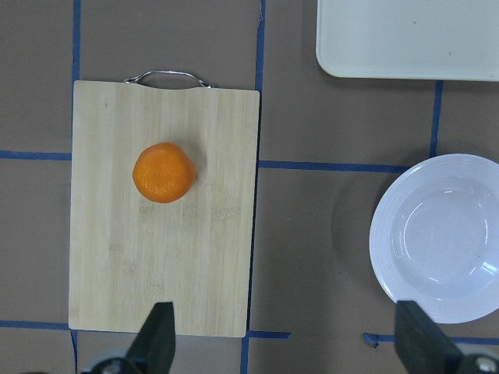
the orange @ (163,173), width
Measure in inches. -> 2.7 in
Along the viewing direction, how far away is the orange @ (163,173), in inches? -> 16.3 in
